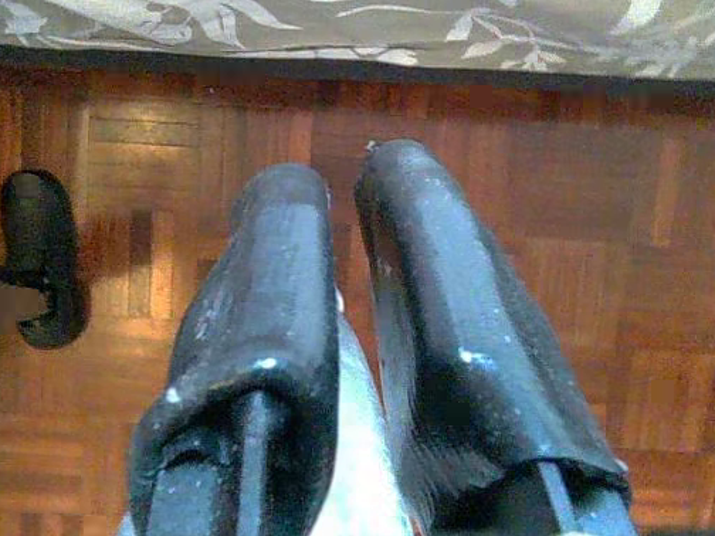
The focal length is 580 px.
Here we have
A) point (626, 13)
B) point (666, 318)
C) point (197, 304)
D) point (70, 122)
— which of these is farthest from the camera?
point (666, 318)

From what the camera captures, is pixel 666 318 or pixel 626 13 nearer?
pixel 626 13

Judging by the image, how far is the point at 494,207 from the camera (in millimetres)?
688

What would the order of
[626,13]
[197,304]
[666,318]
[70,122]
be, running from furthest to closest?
[666,318], [70,122], [626,13], [197,304]

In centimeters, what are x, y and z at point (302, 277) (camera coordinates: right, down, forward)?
(-0.6, 0.1, 6.2)

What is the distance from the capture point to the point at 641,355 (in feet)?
2.44

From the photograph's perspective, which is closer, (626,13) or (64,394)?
(626,13)

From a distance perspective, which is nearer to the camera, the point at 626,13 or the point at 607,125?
the point at 626,13

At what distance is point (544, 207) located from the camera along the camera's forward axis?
691mm

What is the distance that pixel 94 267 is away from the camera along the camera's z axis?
0.65m

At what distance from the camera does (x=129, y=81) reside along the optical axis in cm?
61.6

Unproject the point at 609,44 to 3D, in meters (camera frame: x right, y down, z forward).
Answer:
(0.192, -0.171, 0.433)

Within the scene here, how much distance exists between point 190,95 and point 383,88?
22.0 centimetres

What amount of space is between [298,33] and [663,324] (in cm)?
58.2

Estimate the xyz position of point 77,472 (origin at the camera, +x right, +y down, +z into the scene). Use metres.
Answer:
(-0.348, 0.254, 0.697)

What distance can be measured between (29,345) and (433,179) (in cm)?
71.0

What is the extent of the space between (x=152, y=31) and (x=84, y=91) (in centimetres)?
23.0

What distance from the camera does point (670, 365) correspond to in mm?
747

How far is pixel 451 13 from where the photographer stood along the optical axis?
1.271 ft

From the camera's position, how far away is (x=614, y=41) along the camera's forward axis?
1.408 ft

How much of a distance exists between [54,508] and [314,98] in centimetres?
59.7

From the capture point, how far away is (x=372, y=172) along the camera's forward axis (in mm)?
84

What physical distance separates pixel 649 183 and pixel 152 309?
0.62 metres
